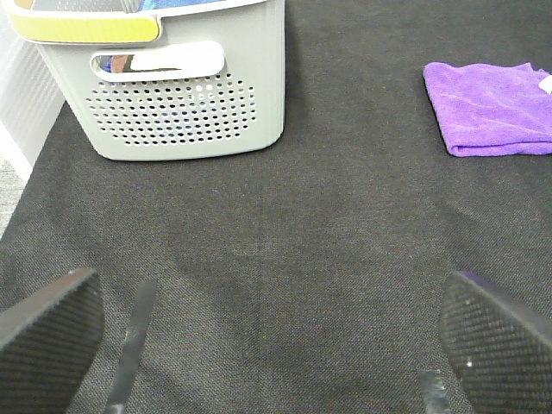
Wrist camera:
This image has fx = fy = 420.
What distance separates pixel column 262, row 54 from the camera (inches)?
15.6

what is distance of the grey basket at column 185, row 111 to the camera
Measure in inches.
17.2

whats closer to the camera pixel column 446, row 75 or pixel column 207, row 373
pixel column 207, row 373

What's the camera's distance to pixel column 454, row 333 (inches)?
4.2

Say the depth of pixel column 303, row 354. Measure in inches.
13.5

